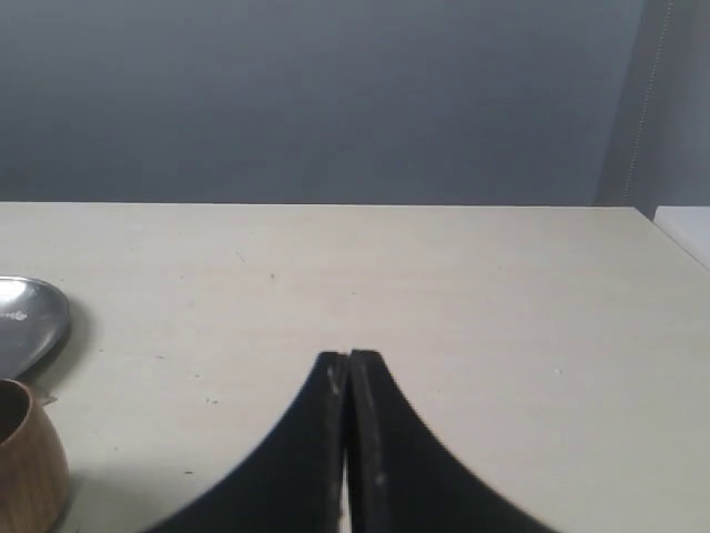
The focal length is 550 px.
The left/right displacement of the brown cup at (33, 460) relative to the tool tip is 15.5 centimeters to the left.
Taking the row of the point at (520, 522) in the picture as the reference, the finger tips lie above it.
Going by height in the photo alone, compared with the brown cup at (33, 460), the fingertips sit higher.
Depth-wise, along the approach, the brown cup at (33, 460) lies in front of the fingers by 11.7 centimeters.
